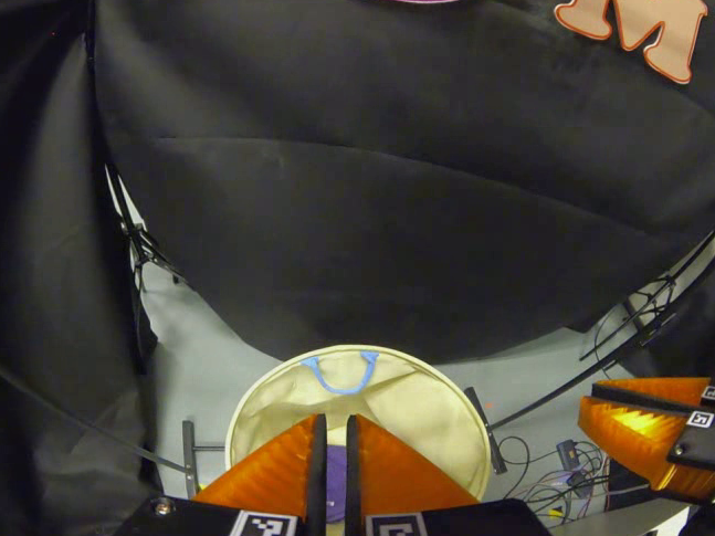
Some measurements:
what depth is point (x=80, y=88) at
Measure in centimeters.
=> 37.8 cm, roughly.
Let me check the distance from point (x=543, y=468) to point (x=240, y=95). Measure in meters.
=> I'd say 1.263 m.
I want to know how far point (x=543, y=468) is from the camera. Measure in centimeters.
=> 79.5 cm or so.
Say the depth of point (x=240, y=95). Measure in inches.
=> It's 16.9 in away.
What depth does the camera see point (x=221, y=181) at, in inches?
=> Around 20.2 in.
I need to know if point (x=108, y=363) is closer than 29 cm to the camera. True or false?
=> False
